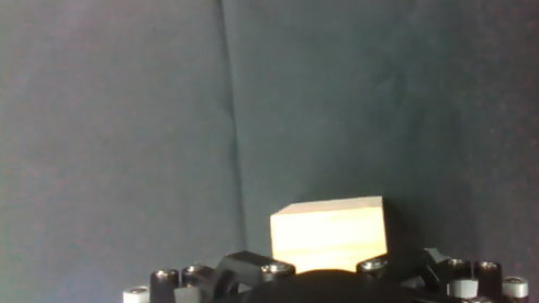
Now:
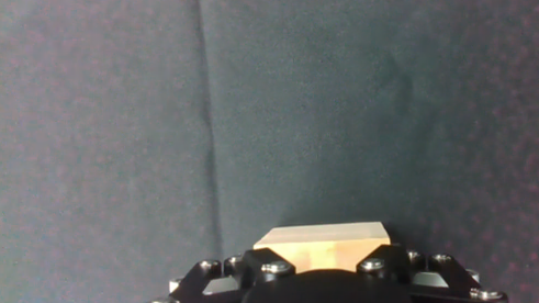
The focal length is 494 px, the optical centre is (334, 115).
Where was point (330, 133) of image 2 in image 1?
[336, 122]
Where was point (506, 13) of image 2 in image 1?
[488, 17]
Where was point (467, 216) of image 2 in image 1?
[454, 193]
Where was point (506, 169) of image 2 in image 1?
[488, 152]
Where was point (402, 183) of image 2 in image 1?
[398, 165]
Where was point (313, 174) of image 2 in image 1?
[322, 157]
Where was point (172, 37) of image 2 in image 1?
[201, 42]
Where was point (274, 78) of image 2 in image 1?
[288, 76]
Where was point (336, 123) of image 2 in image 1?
[341, 114]
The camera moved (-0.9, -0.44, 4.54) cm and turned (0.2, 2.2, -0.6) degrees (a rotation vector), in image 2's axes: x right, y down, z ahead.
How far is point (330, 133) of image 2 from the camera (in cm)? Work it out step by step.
In image 1: (336, 122)
Lens distortion: small
With the camera's turn undone = (336, 122) rotated by (-0.2, -2.2, 0.6) degrees = (317, 124)
Disparity in x = 317 - 330 = -13 px
Pixels from centre = 317 - 334 = -17 px
Depth = (focal length * move right - pixels from centre * move ahead) / disparity = (494 * (-0.9) - (-17) * 4.54) / (-13) = (-444.6 - (-77.18)) / (-13) = -367.42 / (-13) = 28.3 cm
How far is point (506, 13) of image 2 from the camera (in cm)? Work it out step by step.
In image 1: (488, 17)
Lens distortion: small
With the camera's turn undone = (488, 17) rotated by (-0.2, -2.2, 0.6) degrees = (468, 21)
Disparity in x = 468 - 506 = -38 px
Pixels from centre = 468 - 334 = 134 px
Depth = (focal length * move right - pixels from centre * move ahead) / disparity = (494 * (-0.9) - 134 * 4.54) / (-38) = (-444.6 - 608.36) / (-38) = -1052.96 / (-38) = 27.7 cm
